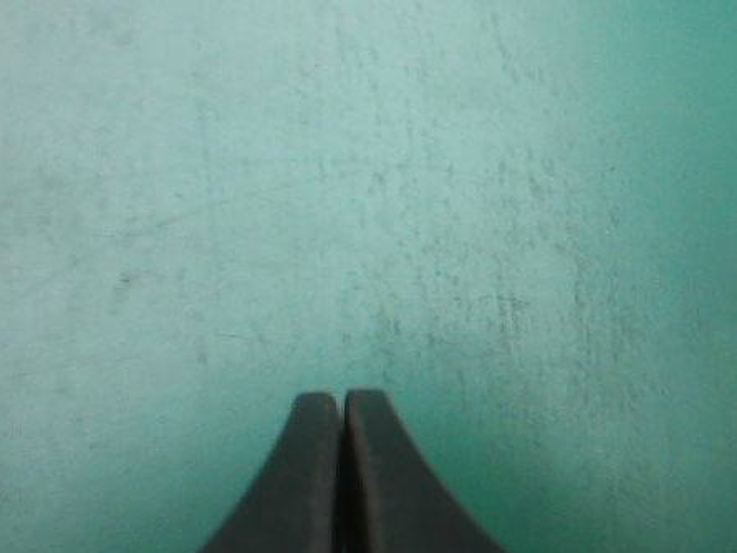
What's the 3D distance the surface at x=575, y=447 to the surface at x=178, y=373 in cm? Round it. Format: JSON
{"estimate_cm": 19}
What's the 3D distance the surface at x=189, y=25 to the surface at x=731, y=318 in cm? Round it. Format: JSON
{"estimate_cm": 34}
What's the 3D distance the surface at x=568, y=237 to the surface at x=544, y=5 in cm? Round it. Format: JSON
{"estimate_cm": 11}
Please identify which of the surface at x=178, y=373 and the surface at x=575, y=447 is nearest the camera. Format: JSON
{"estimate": "surface at x=178, y=373"}
Distance to the surface at x=568, y=237 exceeds distance to the surface at x=189, y=25 by how much in cm? Round it. Format: JSON
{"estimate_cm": 11}
